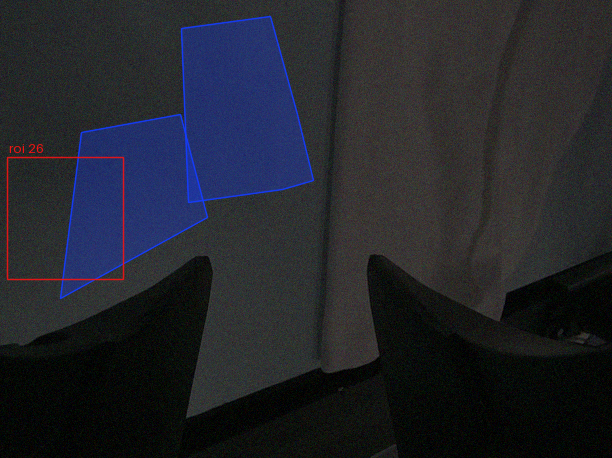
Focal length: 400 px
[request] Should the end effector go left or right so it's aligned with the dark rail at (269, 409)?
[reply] left
